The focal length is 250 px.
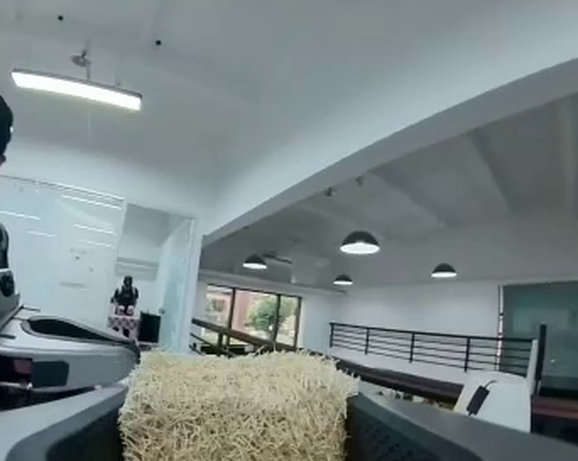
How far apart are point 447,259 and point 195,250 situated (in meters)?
5.126

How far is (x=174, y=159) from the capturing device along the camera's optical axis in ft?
10.830

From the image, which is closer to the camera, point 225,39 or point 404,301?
point 225,39

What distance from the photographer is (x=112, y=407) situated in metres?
0.050

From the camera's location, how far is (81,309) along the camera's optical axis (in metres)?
2.294

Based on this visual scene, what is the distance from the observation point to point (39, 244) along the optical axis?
2131mm

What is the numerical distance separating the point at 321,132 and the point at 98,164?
2.750 metres

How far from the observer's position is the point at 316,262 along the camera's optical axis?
6393mm

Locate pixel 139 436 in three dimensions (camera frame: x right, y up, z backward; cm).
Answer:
(-4.1, -5.8, -5.0)

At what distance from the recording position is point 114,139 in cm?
286.8

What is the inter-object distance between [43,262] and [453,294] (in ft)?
23.831

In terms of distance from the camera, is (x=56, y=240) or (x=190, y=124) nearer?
(x=56, y=240)

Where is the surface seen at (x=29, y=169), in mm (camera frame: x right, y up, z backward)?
(-3041, 890, -2166)

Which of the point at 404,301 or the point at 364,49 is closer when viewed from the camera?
the point at 364,49

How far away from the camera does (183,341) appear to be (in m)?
3.049

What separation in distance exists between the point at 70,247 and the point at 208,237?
5.853ft

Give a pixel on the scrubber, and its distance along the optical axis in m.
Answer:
[215,416], 0.058 m

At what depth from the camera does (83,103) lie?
7.612 feet
